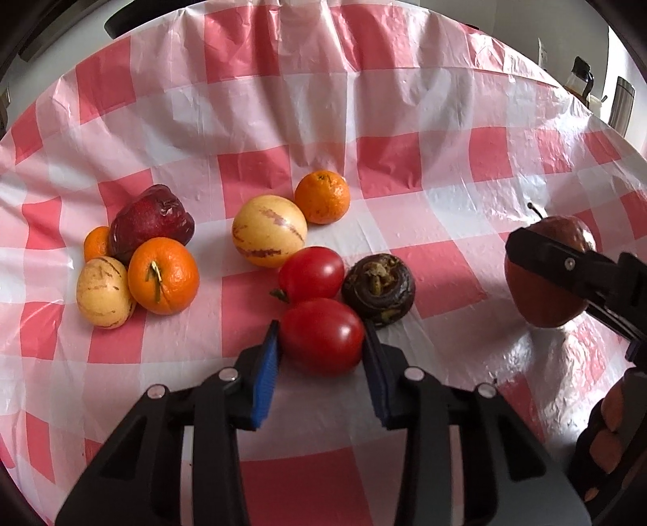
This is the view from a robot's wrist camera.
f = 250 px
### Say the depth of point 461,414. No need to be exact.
6 cm

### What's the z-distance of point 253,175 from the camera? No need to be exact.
18 cm

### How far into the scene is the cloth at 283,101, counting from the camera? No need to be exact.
14 cm

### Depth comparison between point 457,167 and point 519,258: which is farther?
point 457,167

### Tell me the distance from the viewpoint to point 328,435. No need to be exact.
10 cm

